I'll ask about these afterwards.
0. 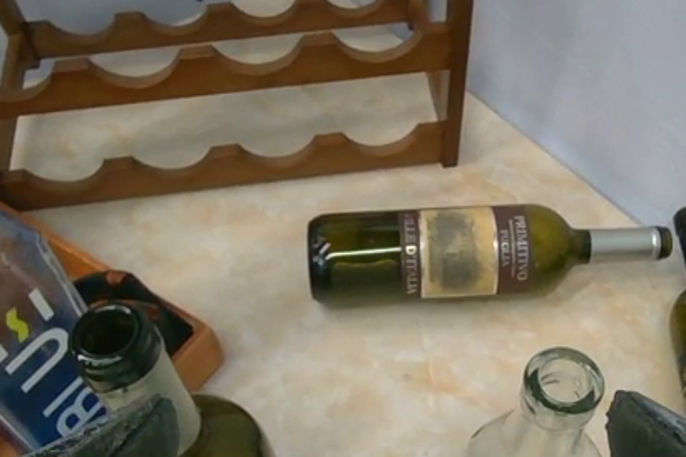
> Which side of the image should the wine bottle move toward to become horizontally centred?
Left
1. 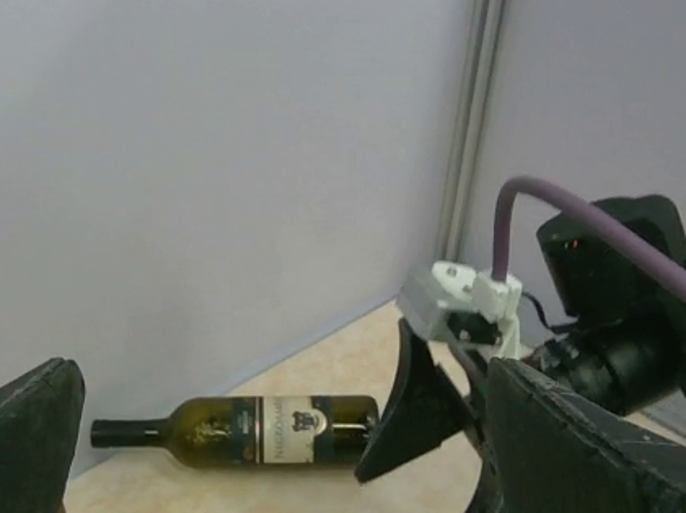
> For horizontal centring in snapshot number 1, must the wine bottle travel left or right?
Right
